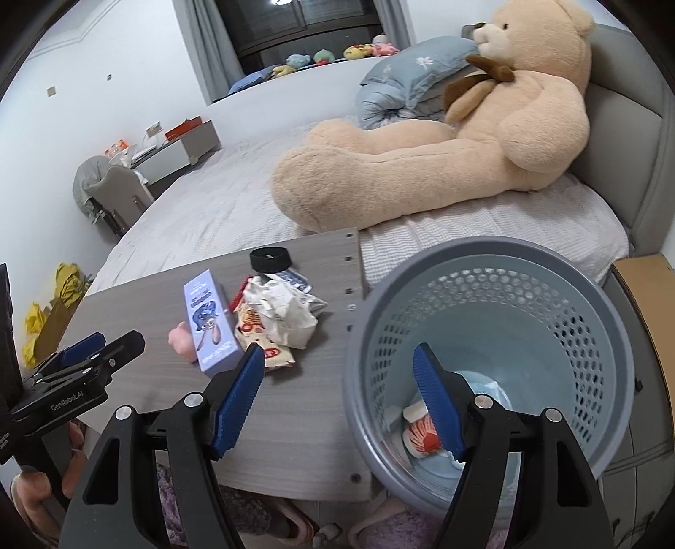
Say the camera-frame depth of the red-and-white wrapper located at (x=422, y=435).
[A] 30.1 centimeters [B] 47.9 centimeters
A

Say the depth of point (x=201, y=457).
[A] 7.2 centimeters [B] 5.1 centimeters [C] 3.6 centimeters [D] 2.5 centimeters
B

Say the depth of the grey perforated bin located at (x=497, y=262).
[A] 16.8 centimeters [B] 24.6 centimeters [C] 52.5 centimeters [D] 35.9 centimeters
B

